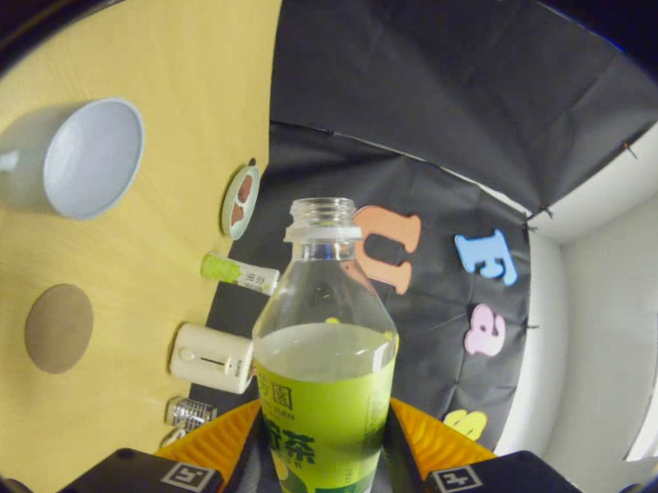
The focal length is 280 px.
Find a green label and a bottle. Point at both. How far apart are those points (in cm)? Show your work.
Green label: at (324, 417), depth ≈ 9.6 cm
Bottle: at (324, 331), depth ≈ 10.1 cm
Gap across the image ≈ 3.8 cm
Depth gap = 10.1 − 9.6 = 0.5 cm
Straight-line distance = √(gap across the image² + depth gap²) = √(3.8² + 0.5²) = 3.8 cm
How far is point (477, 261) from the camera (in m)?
1.06
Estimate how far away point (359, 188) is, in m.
0.93
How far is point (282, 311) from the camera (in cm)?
10.8
